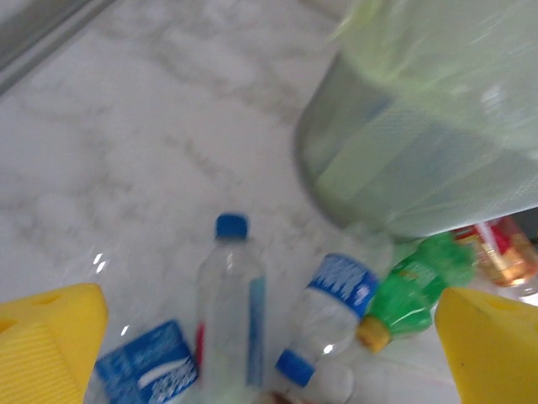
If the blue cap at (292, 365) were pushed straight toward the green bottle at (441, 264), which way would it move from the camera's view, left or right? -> Right
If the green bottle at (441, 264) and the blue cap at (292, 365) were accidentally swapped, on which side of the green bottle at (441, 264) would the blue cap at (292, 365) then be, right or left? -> Right
